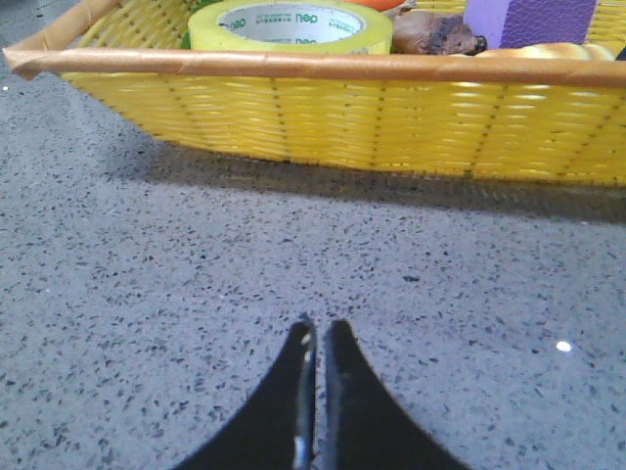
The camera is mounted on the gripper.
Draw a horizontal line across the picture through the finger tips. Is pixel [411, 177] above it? Yes.
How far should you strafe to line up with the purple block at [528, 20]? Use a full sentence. The sideways correction needed to align the end effector with the purple block at [528, 20] is 13.7cm right.
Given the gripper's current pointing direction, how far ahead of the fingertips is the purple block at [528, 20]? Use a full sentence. Along the tool axis, the purple block at [528, 20] sits beyond the tool tip by 23.1cm.
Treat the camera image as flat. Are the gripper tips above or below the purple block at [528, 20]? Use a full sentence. In the camera image, the gripper tips are below the purple block at [528, 20].
